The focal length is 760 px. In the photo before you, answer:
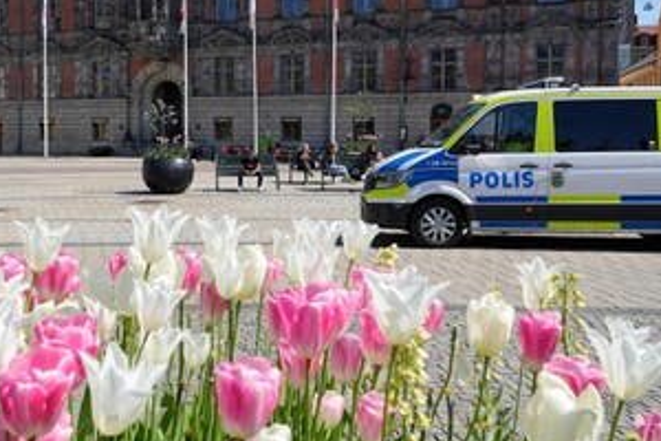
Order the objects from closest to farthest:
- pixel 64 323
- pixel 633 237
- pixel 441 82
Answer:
pixel 64 323 < pixel 633 237 < pixel 441 82

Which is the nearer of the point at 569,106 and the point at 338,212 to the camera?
the point at 569,106

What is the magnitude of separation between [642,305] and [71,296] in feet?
22.1

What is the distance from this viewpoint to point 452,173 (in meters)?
11.5

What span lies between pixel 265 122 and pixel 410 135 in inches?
311

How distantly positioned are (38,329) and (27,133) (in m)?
47.9

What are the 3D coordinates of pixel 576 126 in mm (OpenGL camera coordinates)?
(3420, 1369, -11401)

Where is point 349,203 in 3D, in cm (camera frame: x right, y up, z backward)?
(38, 40, -1747)

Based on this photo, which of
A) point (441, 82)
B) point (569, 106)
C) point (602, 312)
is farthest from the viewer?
point (441, 82)

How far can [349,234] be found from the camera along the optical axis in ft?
7.83

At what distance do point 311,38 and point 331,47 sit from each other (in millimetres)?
1450

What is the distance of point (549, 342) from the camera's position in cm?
183

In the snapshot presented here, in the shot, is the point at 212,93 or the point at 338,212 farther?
the point at 212,93

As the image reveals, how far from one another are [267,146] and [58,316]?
37133 mm

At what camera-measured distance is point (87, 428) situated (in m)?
2.13

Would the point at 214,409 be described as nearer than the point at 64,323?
No

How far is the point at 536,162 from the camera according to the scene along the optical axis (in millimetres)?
11447

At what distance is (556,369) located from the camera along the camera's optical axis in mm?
1776

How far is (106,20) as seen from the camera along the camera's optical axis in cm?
4344

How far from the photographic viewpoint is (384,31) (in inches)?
1586

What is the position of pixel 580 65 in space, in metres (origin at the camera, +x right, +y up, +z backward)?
(11.65, 7.48, -37.82)

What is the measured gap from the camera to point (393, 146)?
133 ft

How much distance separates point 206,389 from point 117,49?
146ft
